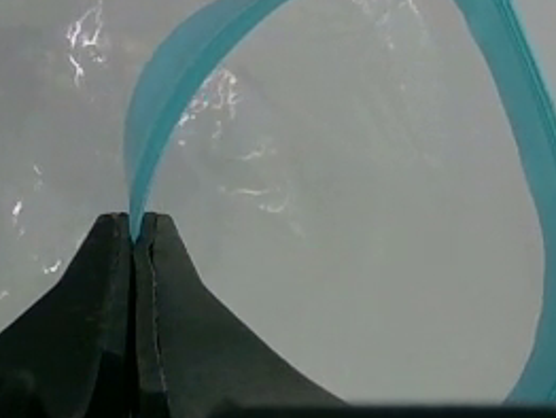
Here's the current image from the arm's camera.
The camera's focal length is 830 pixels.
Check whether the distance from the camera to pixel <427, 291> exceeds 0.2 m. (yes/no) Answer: Yes
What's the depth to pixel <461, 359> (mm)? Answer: About 474 mm from the camera.
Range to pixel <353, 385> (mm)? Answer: Approximately 453 mm.
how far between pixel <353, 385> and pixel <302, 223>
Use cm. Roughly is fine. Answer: About 9 cm apart.
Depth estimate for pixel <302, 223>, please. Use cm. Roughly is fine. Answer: Approximately 47 cm.
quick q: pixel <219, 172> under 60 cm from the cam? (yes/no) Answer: Yes
